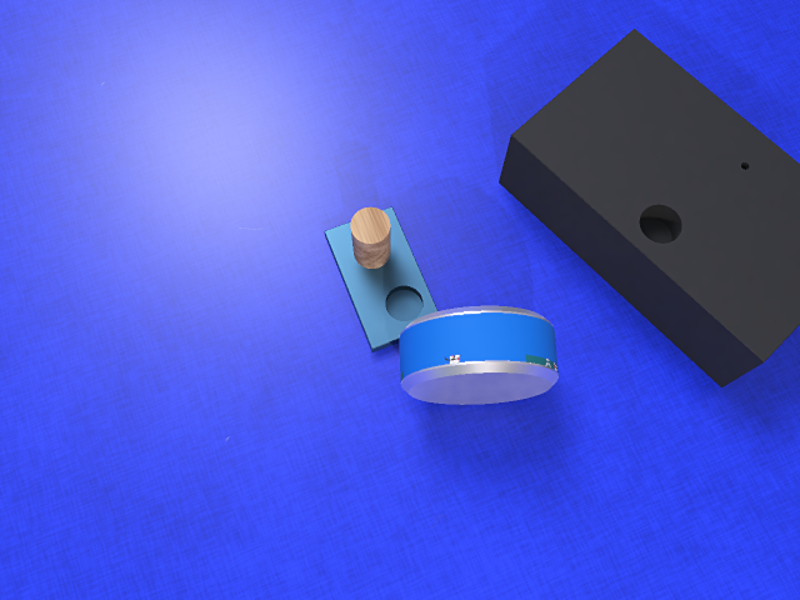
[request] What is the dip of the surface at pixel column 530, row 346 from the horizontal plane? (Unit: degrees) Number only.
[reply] 33
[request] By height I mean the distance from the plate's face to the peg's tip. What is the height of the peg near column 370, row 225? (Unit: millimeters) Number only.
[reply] 40
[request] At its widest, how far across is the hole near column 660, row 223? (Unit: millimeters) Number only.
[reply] 24
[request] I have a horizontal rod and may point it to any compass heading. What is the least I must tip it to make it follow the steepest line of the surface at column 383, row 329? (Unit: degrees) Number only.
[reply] 0
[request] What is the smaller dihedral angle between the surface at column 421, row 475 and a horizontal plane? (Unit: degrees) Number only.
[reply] 0
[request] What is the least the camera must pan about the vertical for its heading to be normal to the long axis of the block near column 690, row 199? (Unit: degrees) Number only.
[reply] 47
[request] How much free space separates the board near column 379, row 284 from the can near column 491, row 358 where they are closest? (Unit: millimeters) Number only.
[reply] 12
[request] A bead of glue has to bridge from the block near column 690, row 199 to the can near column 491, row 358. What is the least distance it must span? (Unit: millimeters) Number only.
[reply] 63
